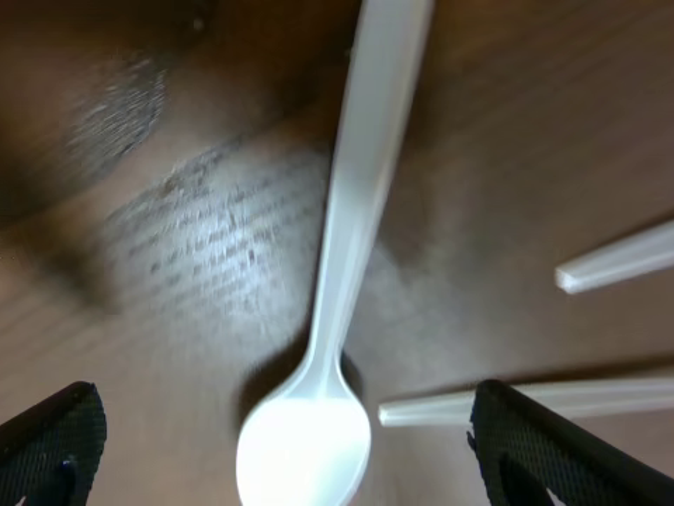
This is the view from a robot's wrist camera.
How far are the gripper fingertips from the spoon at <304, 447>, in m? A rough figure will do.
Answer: Distance is 0.04 meters.
